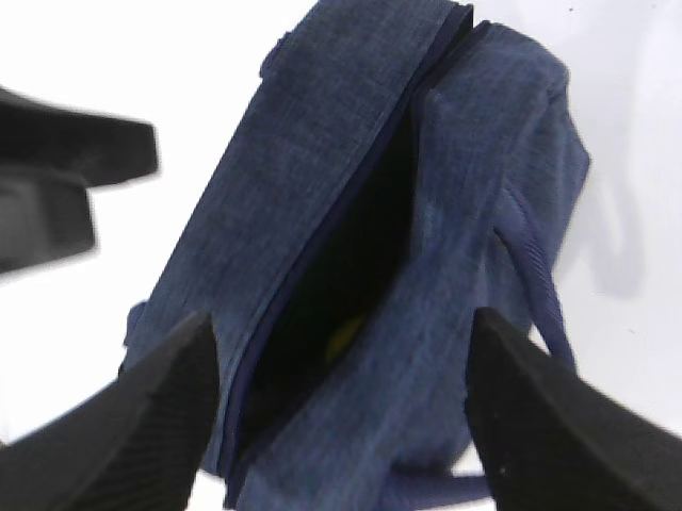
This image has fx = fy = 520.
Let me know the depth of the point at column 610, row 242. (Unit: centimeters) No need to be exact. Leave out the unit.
32

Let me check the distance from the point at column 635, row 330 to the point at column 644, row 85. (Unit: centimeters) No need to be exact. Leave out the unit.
15

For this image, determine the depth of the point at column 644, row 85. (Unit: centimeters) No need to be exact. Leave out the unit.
32

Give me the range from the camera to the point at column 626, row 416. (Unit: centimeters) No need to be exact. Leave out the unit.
8

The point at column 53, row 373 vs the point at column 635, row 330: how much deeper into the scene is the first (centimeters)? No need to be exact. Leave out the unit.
18

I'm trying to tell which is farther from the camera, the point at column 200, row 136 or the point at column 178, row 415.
point at column 200, row 136

